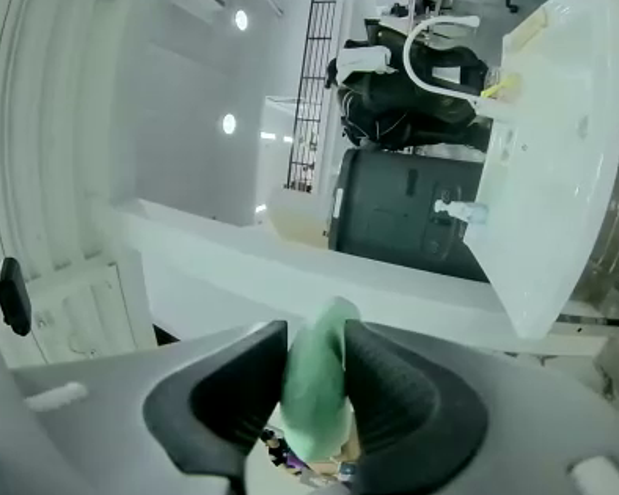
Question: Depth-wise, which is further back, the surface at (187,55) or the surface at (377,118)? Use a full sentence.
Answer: Of the surface at (187,55) and the surface at (377,118), the one with the larger depth is the surface at (187,55).

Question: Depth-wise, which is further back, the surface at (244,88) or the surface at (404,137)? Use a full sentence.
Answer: Of the surface at (244,88) and the surface at (404,137), the one with the larger depth is the surface at (244,88).

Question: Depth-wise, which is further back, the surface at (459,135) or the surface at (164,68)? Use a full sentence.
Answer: Of the surface at (459,135) and the surface at (164,68), the one with the larger depth is the surface at (164,68).

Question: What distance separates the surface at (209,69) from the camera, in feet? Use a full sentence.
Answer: Looking through the camera, the surface at (209,69) is about 13.9 ft away.

